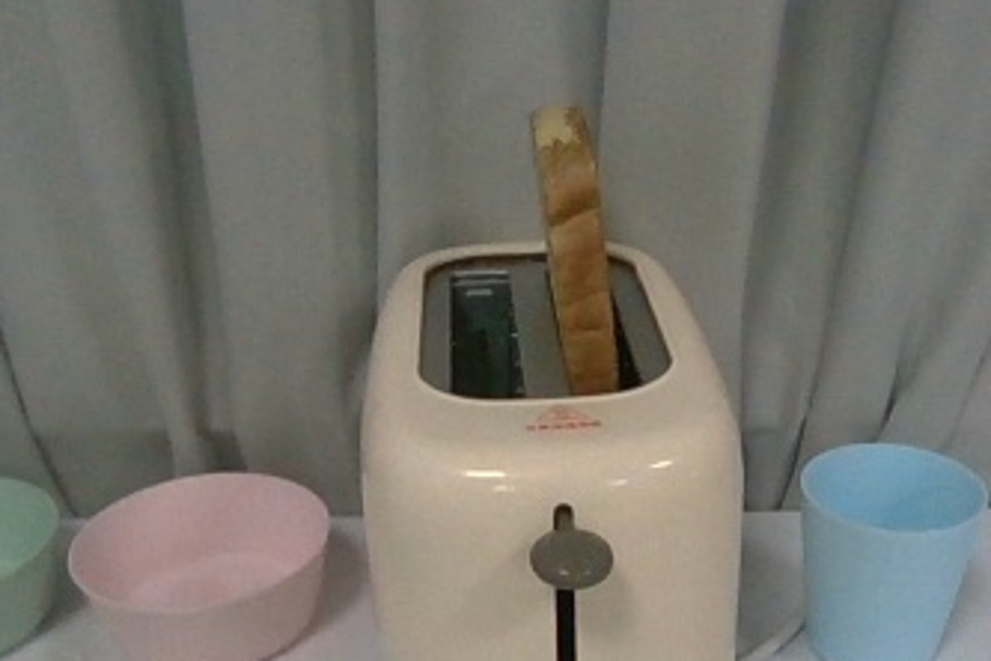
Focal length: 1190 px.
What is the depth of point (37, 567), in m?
0.539
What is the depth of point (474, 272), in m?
0.516
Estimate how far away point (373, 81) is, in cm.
50.4
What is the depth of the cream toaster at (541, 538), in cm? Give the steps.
Physical size ≈ 12.1 cm
Edges: (367, 538), (739, 538)
Size in the image = 739 - 367 = 372 px
Depth = focal length * physical size / size in the image = 1190 * 12.1 / 372 = 38.7 cm
